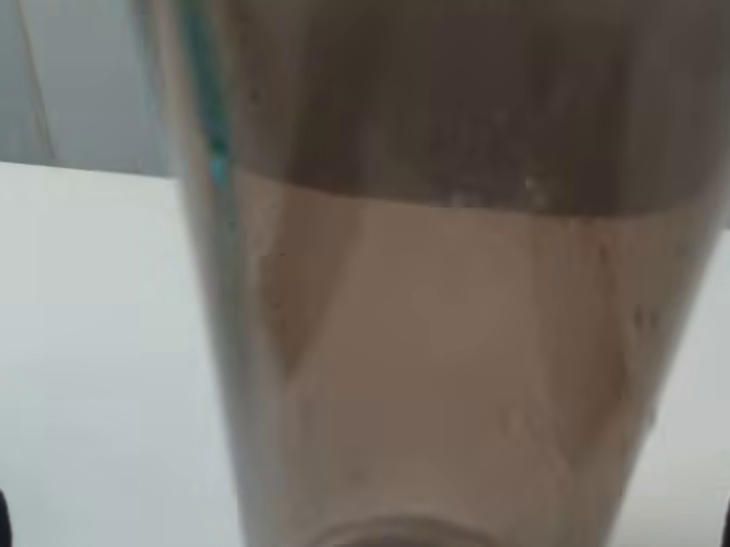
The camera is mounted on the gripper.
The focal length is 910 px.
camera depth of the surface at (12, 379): 274 mm
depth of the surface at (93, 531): 235 mm
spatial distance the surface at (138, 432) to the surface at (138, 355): 30 mm
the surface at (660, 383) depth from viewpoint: 282 mm
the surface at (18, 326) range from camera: 290 mm
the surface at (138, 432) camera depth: 261 mm
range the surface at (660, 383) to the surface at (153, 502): 154 mm
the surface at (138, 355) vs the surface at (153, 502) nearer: The surface at (153, 502)
